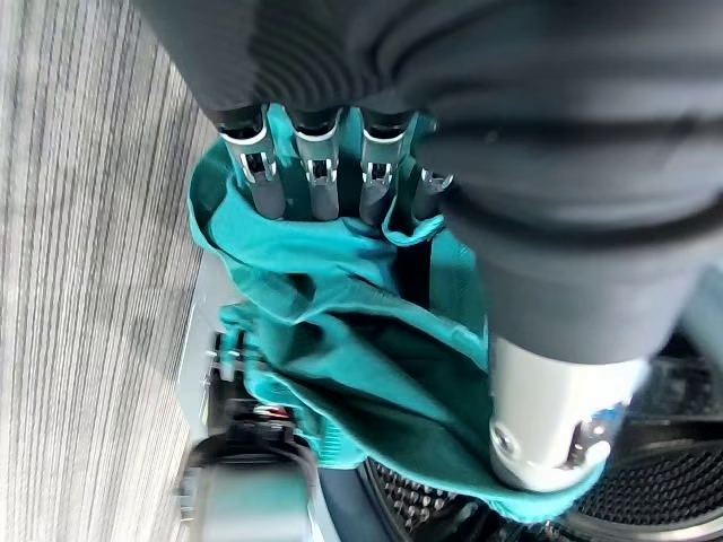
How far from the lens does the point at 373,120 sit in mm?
113

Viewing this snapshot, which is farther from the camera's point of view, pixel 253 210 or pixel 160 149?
pixel 160 149

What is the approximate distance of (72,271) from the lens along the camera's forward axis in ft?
1.316

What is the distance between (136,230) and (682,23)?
49.8cm

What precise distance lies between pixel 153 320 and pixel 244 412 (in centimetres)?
33.8

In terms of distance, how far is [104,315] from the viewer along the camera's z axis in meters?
0.445

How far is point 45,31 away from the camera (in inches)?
11.89

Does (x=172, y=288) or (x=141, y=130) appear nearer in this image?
(x=141, y=130)

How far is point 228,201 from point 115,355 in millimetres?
454

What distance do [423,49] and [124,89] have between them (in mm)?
430

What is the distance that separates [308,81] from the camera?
68 mm

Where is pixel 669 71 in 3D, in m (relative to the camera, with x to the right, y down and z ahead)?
(0.038, -0.028, 0.044)

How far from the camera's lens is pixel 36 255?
0.374 m

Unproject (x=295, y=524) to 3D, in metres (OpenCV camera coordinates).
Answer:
(-0.044, 0.137, 0.207)

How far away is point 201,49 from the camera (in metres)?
0.062

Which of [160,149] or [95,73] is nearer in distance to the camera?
[95,73]

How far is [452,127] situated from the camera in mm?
64

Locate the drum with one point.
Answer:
(667, 497)
